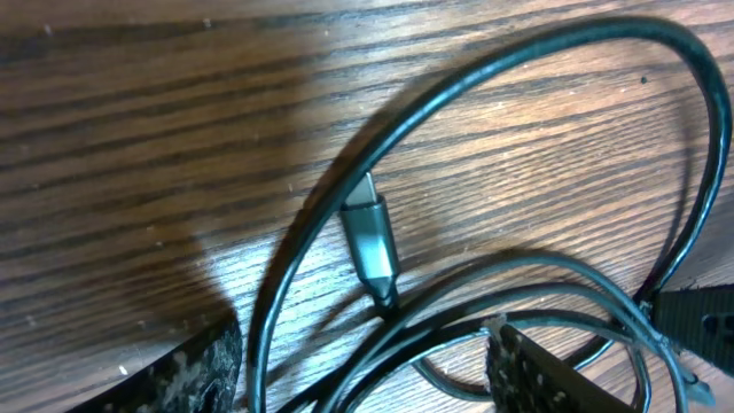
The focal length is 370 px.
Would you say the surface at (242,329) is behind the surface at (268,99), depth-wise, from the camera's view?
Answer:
Yes.
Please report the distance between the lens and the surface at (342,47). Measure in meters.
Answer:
0.075 m.
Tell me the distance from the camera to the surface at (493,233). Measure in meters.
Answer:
0.111 m.
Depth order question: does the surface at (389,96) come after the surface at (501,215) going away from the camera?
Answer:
No.
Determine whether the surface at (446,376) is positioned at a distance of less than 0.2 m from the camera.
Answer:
Yes.
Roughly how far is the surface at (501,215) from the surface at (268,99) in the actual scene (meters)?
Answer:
0.072 m.
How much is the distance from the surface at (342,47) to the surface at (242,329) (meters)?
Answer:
0.073 m.
